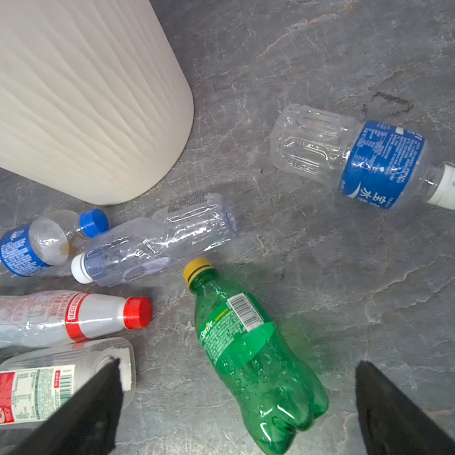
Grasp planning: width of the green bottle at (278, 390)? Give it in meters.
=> 0.055 m
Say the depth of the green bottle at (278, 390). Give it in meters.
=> 0.188 m
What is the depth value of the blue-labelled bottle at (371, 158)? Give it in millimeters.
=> 218 mm
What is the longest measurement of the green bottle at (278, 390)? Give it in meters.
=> 0.157 m
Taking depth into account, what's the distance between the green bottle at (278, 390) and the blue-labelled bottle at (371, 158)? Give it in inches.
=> 7.0 in
